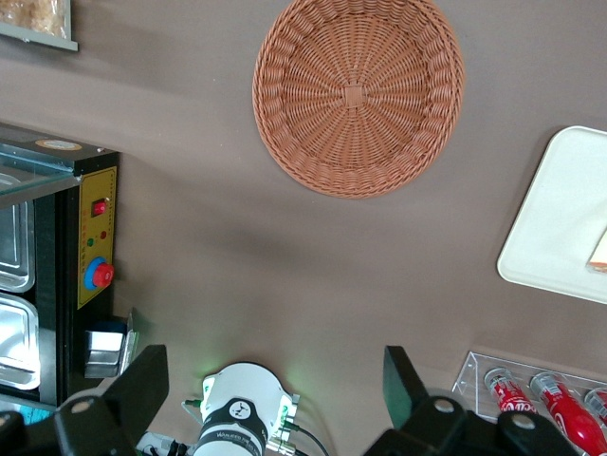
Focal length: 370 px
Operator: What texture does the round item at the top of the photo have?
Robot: It has a woven wicker texture, with strands spreading out from its center.
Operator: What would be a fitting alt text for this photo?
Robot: A robot's wrist view of a table with a wicker basket, a white tray, red drinks in a clear bin and a black and yellow machine.
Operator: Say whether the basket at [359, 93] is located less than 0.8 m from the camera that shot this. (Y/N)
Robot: Y
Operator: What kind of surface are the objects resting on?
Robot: A plain grayish-brown surface
